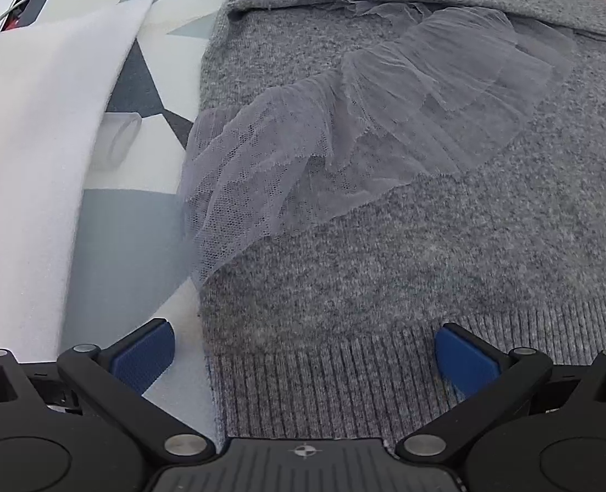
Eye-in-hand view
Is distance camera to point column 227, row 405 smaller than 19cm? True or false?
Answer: true
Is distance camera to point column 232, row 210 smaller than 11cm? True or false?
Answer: false
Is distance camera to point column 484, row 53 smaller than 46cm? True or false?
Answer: true
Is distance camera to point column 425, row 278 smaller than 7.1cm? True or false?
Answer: false
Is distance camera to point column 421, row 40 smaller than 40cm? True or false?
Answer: true
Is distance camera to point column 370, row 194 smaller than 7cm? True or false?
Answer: false
